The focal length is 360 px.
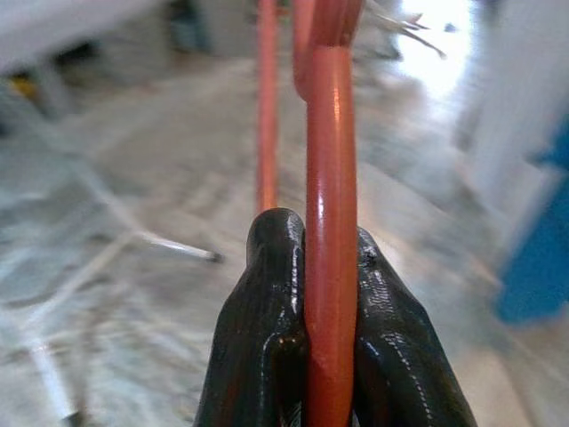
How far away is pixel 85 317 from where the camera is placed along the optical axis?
96.4cm

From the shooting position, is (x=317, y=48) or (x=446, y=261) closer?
(x=317, y=48)

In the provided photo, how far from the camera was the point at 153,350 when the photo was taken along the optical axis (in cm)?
87.5

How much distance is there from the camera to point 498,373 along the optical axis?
80.7 cm

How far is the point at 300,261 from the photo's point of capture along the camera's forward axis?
0.070 m

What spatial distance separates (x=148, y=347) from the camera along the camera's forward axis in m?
0.883

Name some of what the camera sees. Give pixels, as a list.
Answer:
- red hanger (332,179)

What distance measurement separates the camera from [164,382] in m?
0.826

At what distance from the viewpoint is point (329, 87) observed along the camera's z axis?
6.6 cm

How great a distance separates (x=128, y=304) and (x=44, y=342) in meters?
0.215

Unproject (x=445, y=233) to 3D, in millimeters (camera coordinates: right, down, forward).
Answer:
(429, 60, 995)

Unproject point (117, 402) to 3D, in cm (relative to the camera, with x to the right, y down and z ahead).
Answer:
(-38.5, 42.9, 81.4)

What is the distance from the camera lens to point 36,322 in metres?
0.922

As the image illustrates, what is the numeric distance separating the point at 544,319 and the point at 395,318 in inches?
36.58

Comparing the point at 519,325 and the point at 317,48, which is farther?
the point at 519,325

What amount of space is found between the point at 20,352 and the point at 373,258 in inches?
45.74
